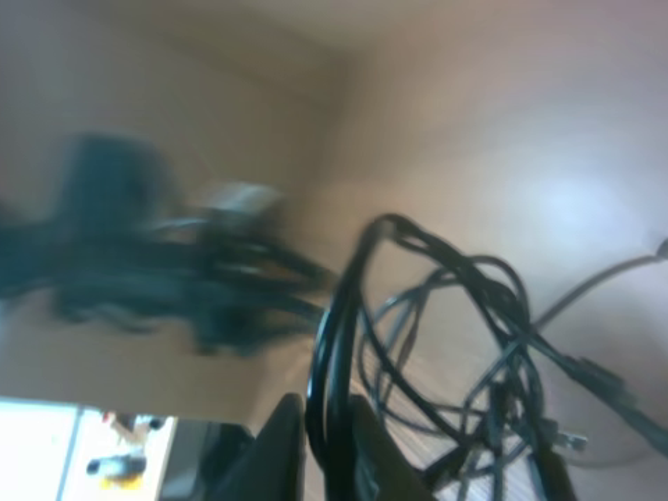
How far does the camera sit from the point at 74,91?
2.344ft

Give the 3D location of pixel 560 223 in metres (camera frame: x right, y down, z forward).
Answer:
(0.208, -0.025, 0.418)

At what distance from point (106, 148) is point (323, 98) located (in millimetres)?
632

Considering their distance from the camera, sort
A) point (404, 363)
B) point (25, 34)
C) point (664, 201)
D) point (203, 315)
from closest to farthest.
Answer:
point (203, 315) → point (664, 201) → point (404, 363) → point (25, 34)

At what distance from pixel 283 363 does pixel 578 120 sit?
0.628 m

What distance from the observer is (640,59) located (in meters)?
0.388

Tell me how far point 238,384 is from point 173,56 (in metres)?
0.626

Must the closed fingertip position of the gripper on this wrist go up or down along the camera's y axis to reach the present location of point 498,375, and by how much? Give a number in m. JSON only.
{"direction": "down", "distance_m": 0.086}

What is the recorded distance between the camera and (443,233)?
0.551 metres

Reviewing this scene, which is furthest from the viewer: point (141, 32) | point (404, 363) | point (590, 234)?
point (141, 32)

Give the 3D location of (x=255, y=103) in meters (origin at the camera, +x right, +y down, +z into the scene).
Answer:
(-0.149, -0.277, 0.847)

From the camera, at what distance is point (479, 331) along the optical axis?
47.0 centimetres

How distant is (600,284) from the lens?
37.5cm

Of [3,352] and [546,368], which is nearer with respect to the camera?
[546,368]

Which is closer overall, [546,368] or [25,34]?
[546,368]

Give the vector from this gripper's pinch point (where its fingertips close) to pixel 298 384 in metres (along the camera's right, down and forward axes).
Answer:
(-0.060, 0.198, 0.685)

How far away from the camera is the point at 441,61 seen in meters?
0.633

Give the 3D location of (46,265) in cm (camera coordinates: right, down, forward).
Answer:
(-19.6, 1.0, 30.1)

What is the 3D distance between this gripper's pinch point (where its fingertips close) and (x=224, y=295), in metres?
0.212

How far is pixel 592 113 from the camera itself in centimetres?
41.6

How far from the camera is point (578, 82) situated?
1.426ft

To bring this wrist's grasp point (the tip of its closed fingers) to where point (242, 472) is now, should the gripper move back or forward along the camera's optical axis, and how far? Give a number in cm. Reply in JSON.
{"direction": "back", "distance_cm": 3.4}

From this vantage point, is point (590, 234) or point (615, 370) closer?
point (615, 370)

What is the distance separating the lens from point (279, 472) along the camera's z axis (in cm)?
6.2

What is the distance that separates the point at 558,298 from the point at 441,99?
1.080 ft

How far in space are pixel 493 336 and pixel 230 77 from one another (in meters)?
0.648

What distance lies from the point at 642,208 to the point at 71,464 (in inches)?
99.77
